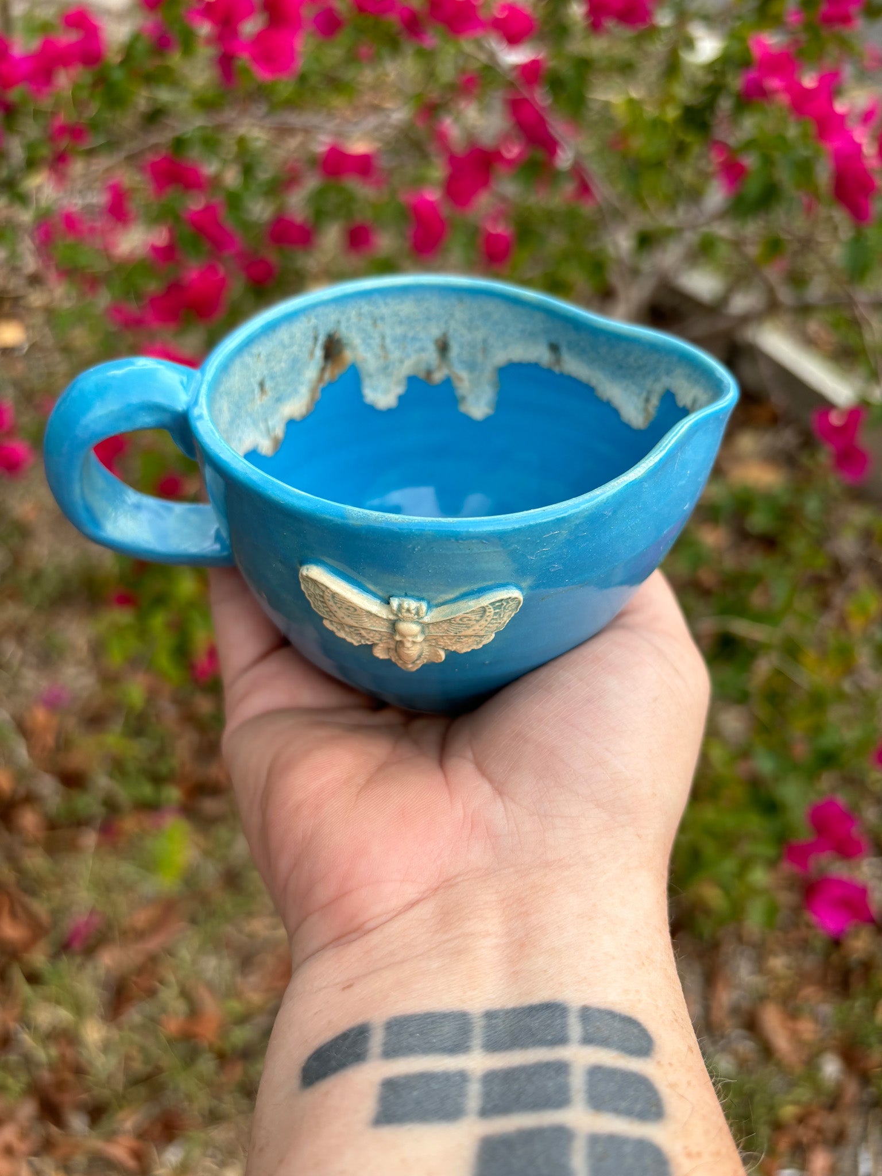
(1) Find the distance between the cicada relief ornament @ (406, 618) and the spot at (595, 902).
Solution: approx. 2.8 inches
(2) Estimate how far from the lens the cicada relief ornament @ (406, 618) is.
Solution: approx. 11.4 inches
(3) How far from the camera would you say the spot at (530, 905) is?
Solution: approx. 11.6 inches
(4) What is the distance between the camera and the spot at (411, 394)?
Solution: approx. 15.4 inches
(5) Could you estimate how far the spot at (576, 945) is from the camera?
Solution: approx. 11.4 inches
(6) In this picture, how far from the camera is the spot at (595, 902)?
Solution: approx. 11.6 inches
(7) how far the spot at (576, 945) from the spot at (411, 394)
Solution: approx. 6.6 inches
